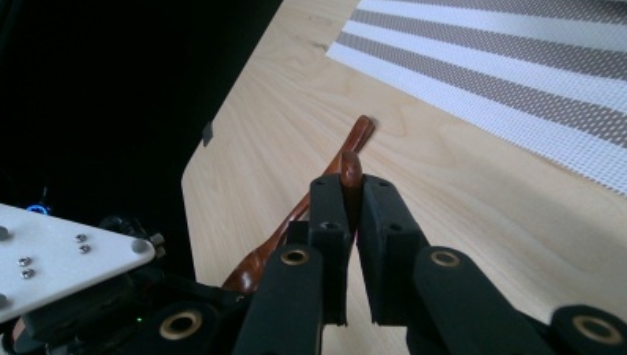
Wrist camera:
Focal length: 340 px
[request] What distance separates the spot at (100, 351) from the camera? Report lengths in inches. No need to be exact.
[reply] The spot at (100, 351) sits about 7 in away.
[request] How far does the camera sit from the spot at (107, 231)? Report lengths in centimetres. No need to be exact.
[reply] Roughly 17 cm from the viewpoint.
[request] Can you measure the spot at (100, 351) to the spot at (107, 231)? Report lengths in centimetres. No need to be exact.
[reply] The distance is about 6 cm.
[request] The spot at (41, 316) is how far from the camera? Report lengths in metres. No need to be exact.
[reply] Around 0.14 m.
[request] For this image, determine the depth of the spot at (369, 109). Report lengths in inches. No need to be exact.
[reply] Estimated at 9 in.
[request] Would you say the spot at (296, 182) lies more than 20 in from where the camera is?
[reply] No.
